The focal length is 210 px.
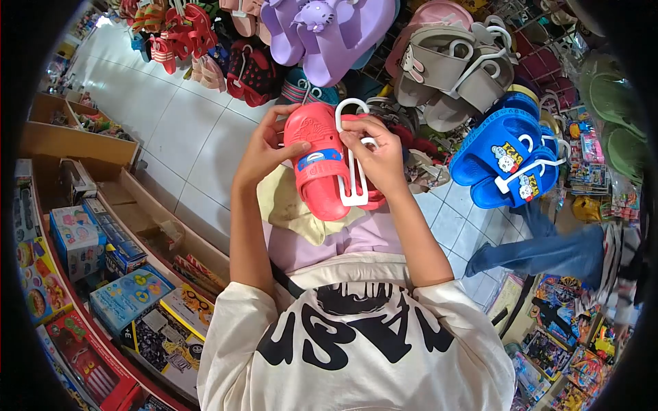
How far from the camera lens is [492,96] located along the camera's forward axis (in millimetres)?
220

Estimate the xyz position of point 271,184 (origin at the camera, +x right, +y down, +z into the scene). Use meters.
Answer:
(-0.117, -0.052, 0.378)

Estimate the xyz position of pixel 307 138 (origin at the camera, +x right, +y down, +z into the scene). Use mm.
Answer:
(-35, -97, 263)

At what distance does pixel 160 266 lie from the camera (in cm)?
39.1

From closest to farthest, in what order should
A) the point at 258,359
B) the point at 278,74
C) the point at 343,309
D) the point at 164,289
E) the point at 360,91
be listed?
the point at 258,359 < the point at 343,309 < the point at 164,289 < the point at 278,74 < the point at 360,91

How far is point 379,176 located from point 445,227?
0.97 meters

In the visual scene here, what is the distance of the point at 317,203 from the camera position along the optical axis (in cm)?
34.2

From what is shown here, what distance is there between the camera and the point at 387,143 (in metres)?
0.25

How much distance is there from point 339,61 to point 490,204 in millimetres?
402

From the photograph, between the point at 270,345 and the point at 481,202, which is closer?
the point at 270,345

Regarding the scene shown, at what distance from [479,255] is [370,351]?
1173 mm

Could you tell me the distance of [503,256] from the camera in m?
0.88

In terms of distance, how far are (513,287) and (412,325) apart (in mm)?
1663

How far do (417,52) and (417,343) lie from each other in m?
0.36

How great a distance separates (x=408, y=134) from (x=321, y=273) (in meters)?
0.50

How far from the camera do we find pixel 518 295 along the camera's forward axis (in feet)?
3.70

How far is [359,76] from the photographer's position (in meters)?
0.59

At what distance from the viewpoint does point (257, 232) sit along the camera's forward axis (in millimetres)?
310

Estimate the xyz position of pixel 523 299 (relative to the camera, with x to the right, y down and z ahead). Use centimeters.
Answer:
(160.3, 74.4, 112.2)

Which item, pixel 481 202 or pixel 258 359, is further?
pixel 481 202

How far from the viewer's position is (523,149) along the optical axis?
22.6 centimetres

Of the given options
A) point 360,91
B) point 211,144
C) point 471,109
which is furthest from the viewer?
point 211,144

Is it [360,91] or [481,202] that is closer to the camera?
[481,202]
